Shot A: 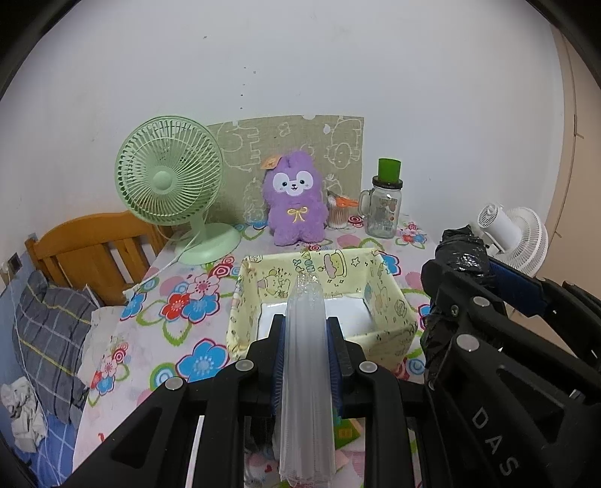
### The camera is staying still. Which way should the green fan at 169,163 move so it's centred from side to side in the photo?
Right.

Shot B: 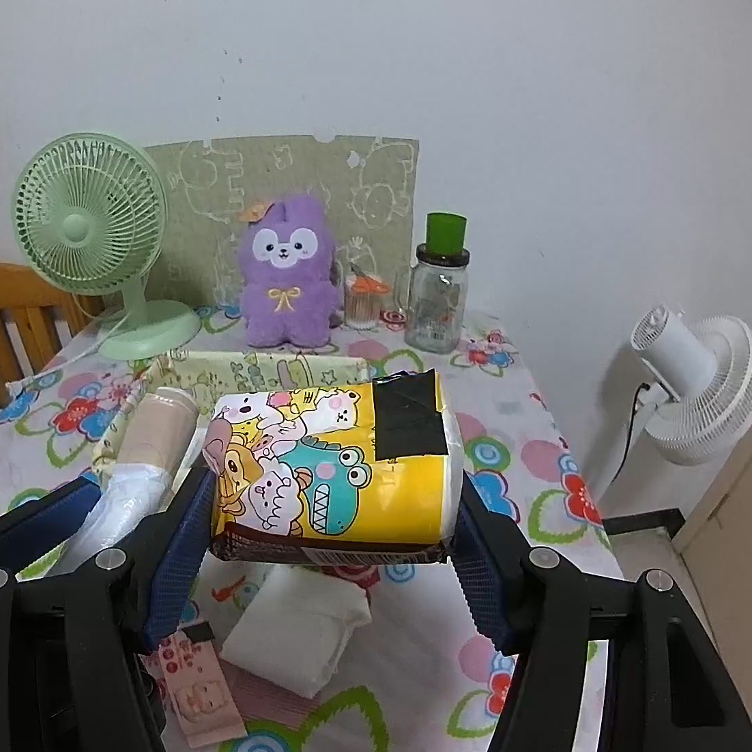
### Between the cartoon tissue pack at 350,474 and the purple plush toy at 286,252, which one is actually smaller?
The cartoon tissue pack.

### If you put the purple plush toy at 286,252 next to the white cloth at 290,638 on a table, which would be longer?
The purple plush toy.

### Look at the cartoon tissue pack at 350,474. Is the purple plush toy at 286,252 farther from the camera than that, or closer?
Farther.

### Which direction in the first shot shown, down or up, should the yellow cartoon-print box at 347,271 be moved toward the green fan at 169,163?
Up.

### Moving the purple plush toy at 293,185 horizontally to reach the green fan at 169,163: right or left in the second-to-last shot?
Left.

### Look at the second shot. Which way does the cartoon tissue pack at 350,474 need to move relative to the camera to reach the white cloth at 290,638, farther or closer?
Farther.

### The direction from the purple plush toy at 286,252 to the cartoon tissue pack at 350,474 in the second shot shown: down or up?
Down.

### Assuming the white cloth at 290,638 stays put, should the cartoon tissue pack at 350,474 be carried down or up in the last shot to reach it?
Down.

